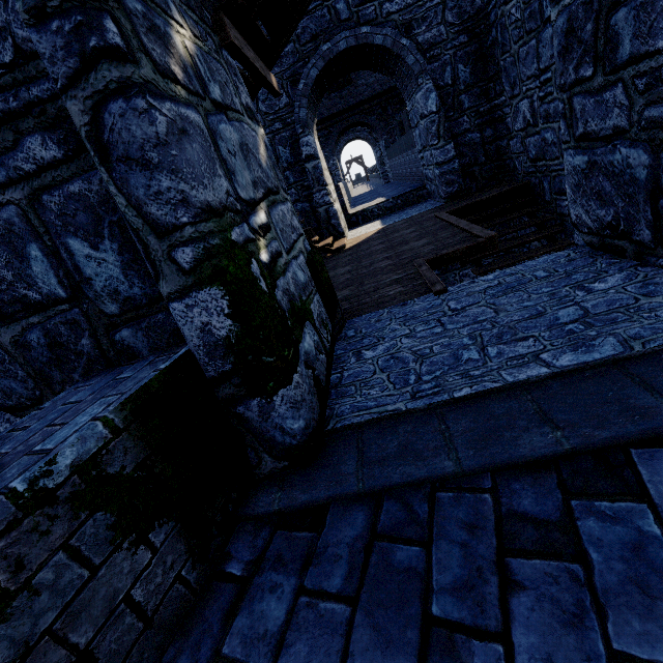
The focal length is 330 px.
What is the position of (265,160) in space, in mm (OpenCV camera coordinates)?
(-614, -1599, 3092)

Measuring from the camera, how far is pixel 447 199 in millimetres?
8914

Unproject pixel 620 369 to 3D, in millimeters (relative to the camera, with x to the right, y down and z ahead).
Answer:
(1684, 221, 1935)

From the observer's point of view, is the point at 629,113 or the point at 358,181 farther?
the point at 358,181

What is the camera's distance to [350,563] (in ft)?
5.12

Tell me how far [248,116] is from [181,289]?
2.07m

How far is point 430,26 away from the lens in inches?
296

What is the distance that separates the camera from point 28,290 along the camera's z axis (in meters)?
2.06

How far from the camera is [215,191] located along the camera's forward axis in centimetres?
181

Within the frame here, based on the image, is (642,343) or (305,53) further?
(305,53)

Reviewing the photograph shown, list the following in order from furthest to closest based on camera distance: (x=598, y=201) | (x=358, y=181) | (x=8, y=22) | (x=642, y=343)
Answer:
(x=358, y=181) → (x=598, y=201) → (x=642, y=343) → (x=8, y=22)

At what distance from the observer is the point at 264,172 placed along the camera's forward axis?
2918 millimetres

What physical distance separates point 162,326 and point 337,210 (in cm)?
794

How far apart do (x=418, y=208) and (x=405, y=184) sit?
457cm

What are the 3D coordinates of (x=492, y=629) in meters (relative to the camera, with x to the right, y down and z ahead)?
(0.58, 1.07, 1.19)

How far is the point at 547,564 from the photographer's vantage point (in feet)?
4.23

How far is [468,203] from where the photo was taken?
752 centimetres

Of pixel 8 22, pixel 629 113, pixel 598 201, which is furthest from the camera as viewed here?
pixel 598 201

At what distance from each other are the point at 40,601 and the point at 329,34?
10.2 m

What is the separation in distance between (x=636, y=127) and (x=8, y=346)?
15.5 ft

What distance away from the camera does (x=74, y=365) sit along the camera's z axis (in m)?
2.27

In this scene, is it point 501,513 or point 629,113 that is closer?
point 501,513

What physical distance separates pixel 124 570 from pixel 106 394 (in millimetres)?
841
